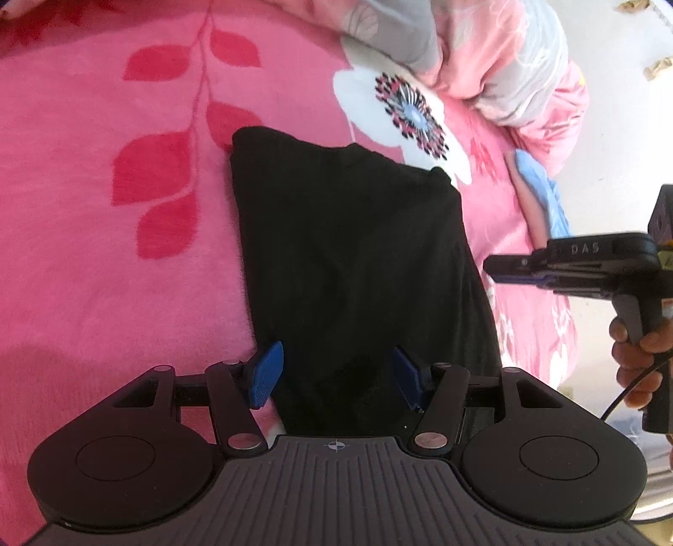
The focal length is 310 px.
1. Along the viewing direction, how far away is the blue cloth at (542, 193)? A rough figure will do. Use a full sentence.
The camera is separated from the blue cloth at (542, 193) by 51 cm.
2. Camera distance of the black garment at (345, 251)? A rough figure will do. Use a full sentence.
The black garment at (345, 251) appears at a camera distance of 18 cm.
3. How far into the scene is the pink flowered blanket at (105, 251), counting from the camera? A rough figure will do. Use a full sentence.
The camera is separated from the pink flowered blanket at (105, 251) by 11 cm.
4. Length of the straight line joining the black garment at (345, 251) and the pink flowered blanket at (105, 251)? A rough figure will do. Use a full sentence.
The black garment at (345, 251) and the pink flowered blanket at (105, 251) are 13 cm apart.
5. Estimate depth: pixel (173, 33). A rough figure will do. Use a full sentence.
In this image, the depth of pixel (173, 33) is roughly 15 cm.
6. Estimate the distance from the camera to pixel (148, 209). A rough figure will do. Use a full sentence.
The distance between the lens and pixel (148, 209) is 13 cm.
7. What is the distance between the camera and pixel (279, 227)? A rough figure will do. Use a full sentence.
From the look of it, pixel (279, 227) is 16 cm from the camera.
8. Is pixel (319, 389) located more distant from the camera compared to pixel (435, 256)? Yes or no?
no
